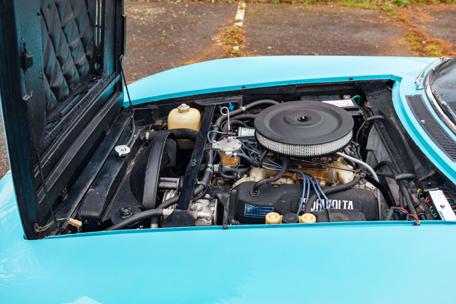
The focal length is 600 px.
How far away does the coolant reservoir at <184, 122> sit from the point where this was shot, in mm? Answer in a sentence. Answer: The estimated depth of the coolant reservoir at <184, 122> from the camera is 2407 millimetres.
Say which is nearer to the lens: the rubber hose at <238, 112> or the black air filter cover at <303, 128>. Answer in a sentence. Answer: In the comparison between the rubber hose at <238, 112> and the black air filter cover at <303, 128>, the closer to the camera is the black air filter cover.
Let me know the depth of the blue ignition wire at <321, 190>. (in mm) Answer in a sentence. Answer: From the viewpoint of this photo, the blue ignition wire at <321, 190> is 2027 millimetres away.
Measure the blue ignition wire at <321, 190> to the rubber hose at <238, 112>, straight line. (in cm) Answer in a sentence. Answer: A straight line from the blue ignition wire at <321, 190> to the rubber hose at <238, 112> would be 56.6 centimetres long.
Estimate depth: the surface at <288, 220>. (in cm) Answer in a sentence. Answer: The surface at <288, 220> appears at a camera distance of 188.9 centimetres.
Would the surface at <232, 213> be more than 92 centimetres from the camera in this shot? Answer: Yes.
